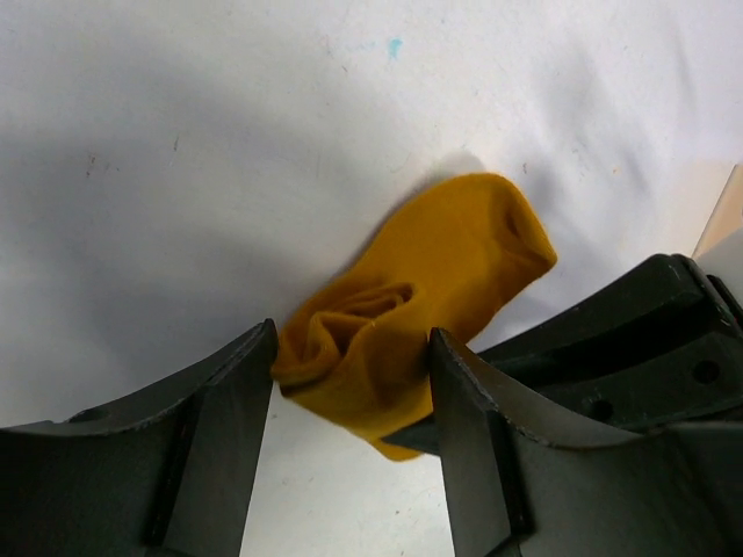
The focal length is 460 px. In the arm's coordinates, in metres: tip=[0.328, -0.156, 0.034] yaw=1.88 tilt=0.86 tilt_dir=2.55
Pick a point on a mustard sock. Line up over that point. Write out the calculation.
Mustard sock: pixel (466, 244)
Going straight down, the gripper lands at: (351, 335)
Gap right in the image ≈ 0.067 m
Gap up in the image ≈ 0.015 m
Image right, in the arm's axes = (cos(yaw), sin(yaw)) = (cos(1.88), sin(1.88)) = (-0.304, 0.953)
Image up, in the arm's axes = (-sin(yaw), cos(yaw)) = (-0.953, -0.304)
Move = gap right * image right + gap up * image up = 0.067 * (-0.304, 0.953) + 0.015 * (-0.953, -0.304) = (-0.035, 0.059) m
New position = tip + move = (0.328, -0.156) + (-0.035, 0.059) = (0.293, -0.097) m
Distance to move = sqrt((-0.035)^2 + 0.059^2) = 0.069 m
Lined up before the move (within 0.02 m)? 0.069 >= 0.02, so no
